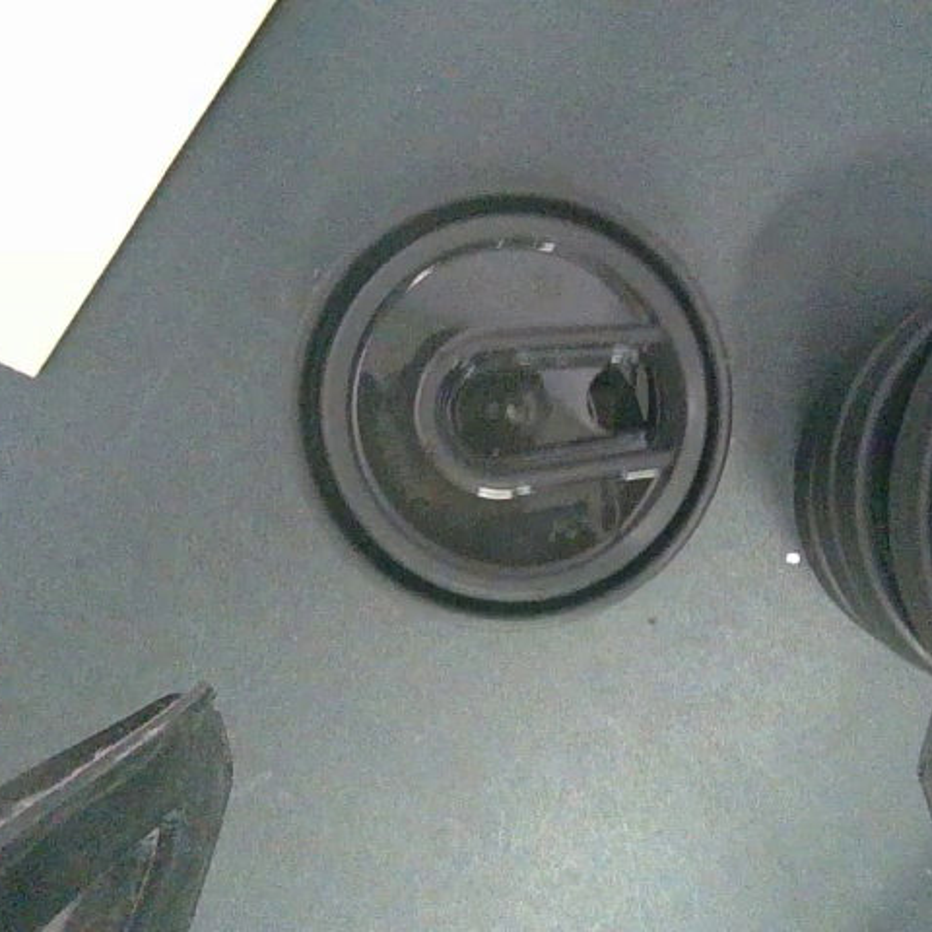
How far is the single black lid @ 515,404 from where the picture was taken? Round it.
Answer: 0.15 m.
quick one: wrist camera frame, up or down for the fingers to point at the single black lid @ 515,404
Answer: Up.
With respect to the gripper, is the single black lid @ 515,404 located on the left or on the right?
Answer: Left.
